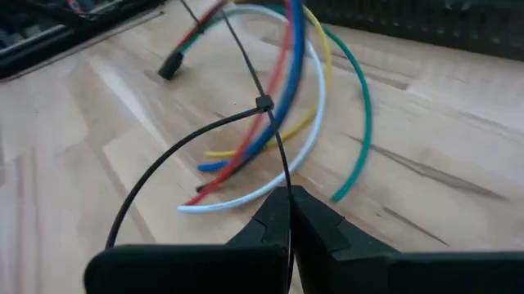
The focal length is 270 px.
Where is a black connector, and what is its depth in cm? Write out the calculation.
Position in the image: (172, 64)
Edges: (162, 77), (180, 52)
Apparent size = √((180 − 162)² + (77 − 52)²) = 31 px
Physical size ≈ 3.8 cm
Depth = focal length × physical size ÷ apparent size = 270 × 3.8 ÷ 31 = 33.1 cm
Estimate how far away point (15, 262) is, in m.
0.19
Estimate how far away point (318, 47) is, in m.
0.30
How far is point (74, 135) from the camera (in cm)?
28.6
